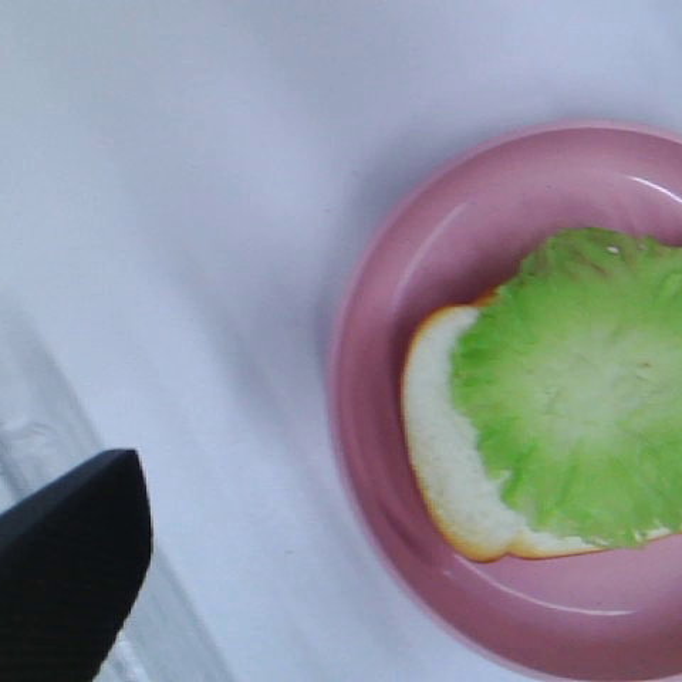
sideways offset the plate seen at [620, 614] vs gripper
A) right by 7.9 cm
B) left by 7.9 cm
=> A
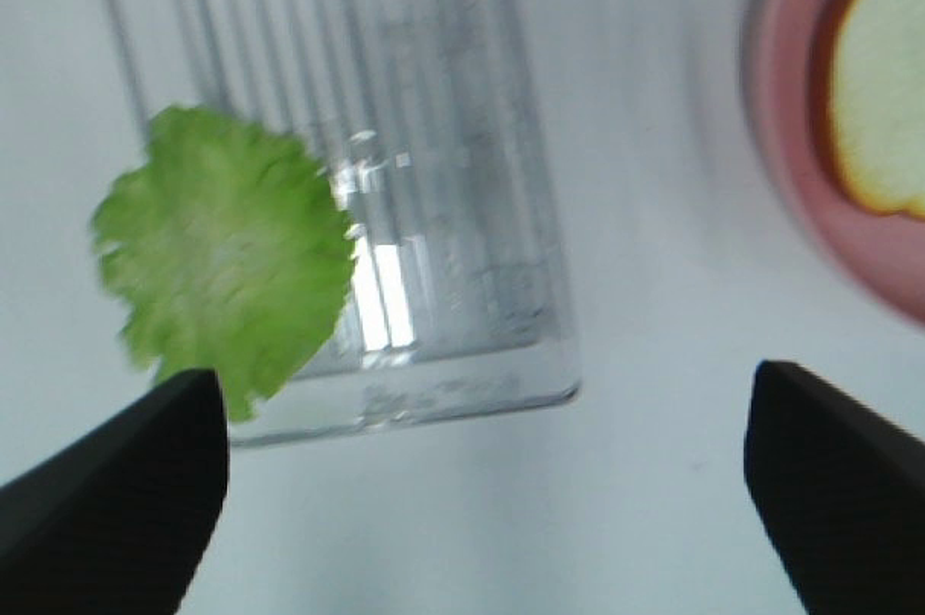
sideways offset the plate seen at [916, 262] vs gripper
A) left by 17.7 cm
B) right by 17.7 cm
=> B
